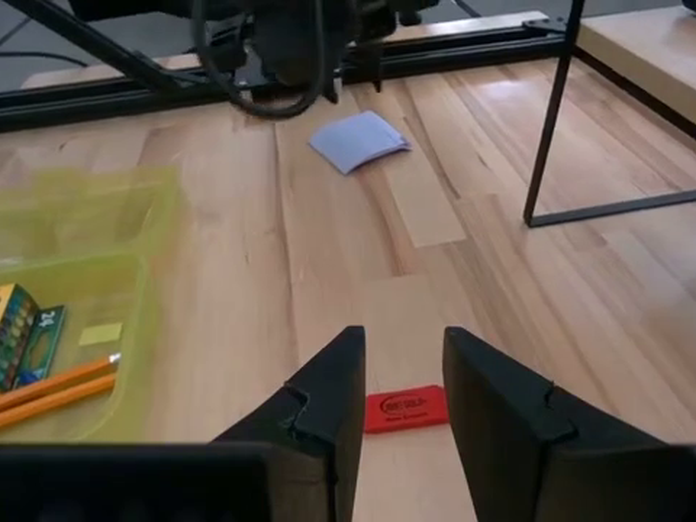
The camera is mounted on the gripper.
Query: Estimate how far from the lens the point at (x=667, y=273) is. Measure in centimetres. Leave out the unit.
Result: 31
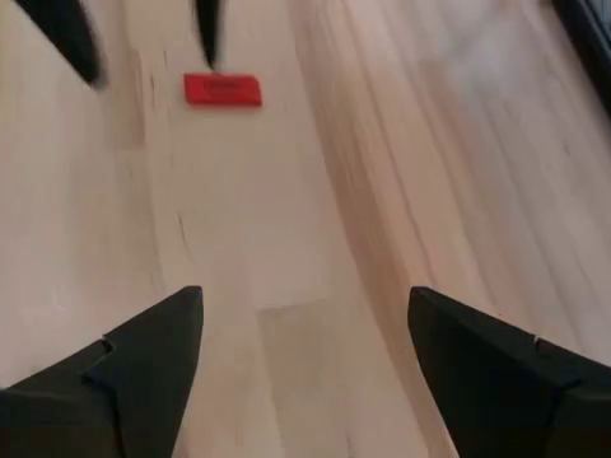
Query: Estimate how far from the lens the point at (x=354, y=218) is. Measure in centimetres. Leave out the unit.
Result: 27
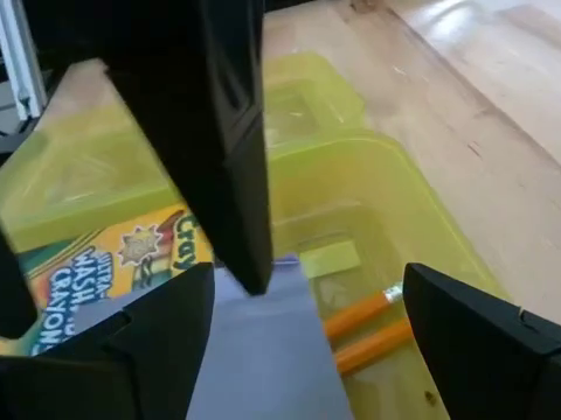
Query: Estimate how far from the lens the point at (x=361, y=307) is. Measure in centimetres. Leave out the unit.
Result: 15
